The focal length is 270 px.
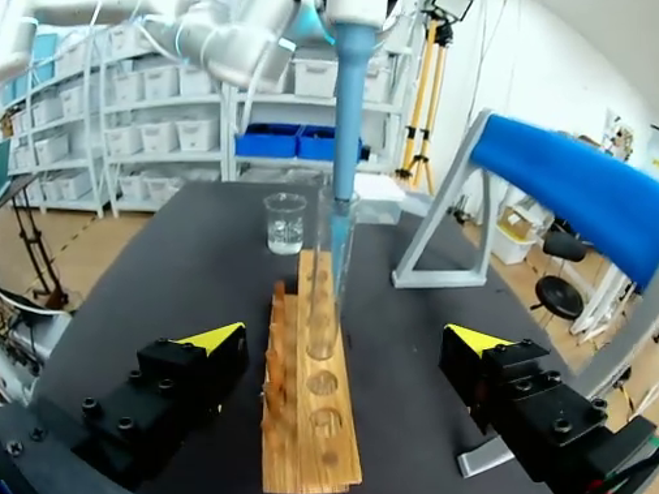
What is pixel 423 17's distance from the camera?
1.196 metres

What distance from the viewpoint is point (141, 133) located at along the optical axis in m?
1.678

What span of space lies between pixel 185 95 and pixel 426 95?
6.268 ft

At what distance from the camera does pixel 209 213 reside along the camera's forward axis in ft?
1.786

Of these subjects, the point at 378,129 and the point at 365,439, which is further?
the point at 378,129

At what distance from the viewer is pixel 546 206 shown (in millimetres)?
179

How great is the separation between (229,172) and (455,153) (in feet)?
6.583

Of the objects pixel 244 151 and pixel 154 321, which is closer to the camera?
pixel 154 321

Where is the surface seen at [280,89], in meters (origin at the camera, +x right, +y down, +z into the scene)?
(-0.323, -0.987, 1.515)

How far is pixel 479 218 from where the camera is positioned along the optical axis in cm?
241.8

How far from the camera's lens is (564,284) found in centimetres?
105.9

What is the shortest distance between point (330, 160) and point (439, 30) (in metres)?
1.212

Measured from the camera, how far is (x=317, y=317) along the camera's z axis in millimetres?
174

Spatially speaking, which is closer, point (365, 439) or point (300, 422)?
point (300, 422)

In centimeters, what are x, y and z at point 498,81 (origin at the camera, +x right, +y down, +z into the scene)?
(161.3, -158.8, 192.5)

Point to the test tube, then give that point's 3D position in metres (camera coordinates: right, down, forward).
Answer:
(326,286), at (-0.002, 0.023, 0.158)

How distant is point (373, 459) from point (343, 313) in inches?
7.62

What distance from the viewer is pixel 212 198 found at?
1.979 feet
